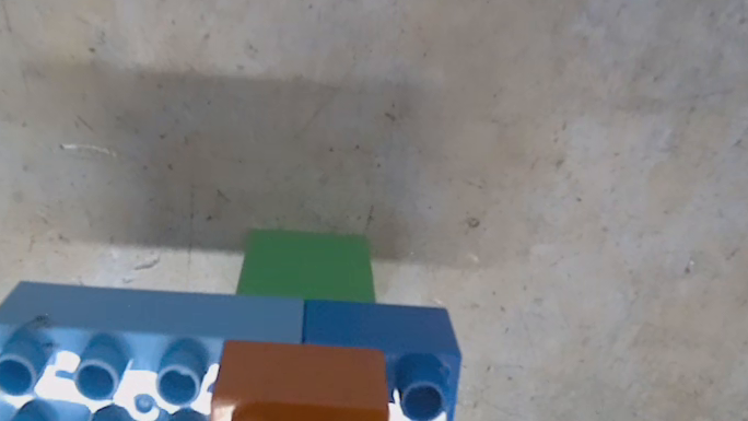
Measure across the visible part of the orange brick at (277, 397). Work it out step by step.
Actual span ≈ 3.1 cm
Endpoints: (212, 397), (387, 398)
Apparent span = √((387 - 212)² + (398 - 397)²) = 175 px
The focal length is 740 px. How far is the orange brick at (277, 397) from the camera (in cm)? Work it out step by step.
Depth = focal length · actual span / apparent span = 740 · 3.1 / 175 = 13.1 cm
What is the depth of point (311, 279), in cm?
18.1
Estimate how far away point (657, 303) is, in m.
0.21
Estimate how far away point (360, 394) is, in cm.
13.2
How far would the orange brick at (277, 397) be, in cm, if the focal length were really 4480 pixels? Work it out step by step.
Depth = focal length · actual span / apparent span = 4480 · 3.1 / 175 = 79.4 cm
